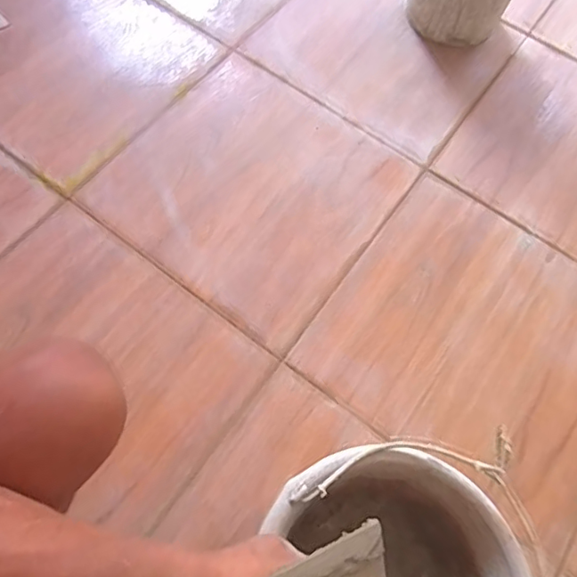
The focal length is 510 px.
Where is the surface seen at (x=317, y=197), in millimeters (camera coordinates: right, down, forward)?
(43, -140, 778)

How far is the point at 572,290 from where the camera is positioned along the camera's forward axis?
76.8cm

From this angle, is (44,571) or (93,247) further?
(93,247)

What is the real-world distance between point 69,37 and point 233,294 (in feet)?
1.75

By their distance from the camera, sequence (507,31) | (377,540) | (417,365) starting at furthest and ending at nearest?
1. (507,31)
2. (417,365)
3. (377,540)

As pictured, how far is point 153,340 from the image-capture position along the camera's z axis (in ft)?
2.19

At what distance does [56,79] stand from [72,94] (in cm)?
3.7

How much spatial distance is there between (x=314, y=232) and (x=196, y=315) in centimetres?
21.2

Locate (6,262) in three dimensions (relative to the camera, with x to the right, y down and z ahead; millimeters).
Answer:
(-387, -36, 677)

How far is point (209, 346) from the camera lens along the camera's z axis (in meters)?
0.68

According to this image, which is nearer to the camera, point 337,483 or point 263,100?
point 337,483

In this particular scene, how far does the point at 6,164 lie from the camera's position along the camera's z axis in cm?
72.1

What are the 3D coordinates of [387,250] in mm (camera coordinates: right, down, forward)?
(143, -56, 757)

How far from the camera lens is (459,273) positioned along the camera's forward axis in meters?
0.76

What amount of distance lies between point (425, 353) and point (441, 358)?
0.02 meters

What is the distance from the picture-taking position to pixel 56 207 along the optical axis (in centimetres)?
71.8

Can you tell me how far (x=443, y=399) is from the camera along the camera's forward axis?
69.0 cm

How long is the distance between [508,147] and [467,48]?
0.696 ft

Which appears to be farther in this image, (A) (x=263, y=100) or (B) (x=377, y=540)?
(A) (x=263, y=100)

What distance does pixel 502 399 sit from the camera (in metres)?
0.70

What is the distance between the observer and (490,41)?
0.92 metres

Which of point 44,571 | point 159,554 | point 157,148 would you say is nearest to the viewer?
point 44,571

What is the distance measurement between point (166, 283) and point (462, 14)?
2.173ft
